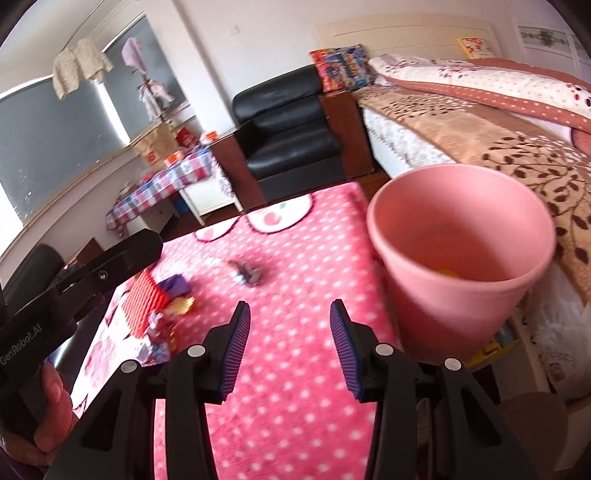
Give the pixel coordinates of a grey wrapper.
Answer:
[248,273]

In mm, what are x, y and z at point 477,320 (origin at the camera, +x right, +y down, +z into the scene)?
(167, 71, 159)

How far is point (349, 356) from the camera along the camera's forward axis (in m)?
0.081

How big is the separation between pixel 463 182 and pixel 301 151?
1.135 m

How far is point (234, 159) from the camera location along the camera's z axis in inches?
53.16

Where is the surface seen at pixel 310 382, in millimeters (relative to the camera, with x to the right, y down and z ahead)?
(12, 114, 165)

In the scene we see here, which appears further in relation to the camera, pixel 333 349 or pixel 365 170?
pixel 365 170

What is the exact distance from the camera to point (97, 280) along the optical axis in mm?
79

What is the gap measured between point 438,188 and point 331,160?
3.646 ft

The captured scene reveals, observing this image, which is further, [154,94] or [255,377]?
[154,94]

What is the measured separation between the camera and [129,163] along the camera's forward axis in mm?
1971

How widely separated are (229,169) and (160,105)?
1.082 m

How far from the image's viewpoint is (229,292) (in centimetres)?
29.3

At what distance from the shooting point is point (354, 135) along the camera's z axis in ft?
4.038

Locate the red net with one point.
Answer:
(146, 305)

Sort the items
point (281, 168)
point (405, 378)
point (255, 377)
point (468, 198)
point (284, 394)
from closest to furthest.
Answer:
1. point (405, 378)
2. point (284, 394)
3. point (255, 377)
4. point (468, 198)
5. point (281, 168)

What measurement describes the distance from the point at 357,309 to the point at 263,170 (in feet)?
4.243

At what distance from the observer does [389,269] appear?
0.752 feet

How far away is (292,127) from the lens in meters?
1.575

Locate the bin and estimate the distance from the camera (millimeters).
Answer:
(462, 282), 140 millimeters
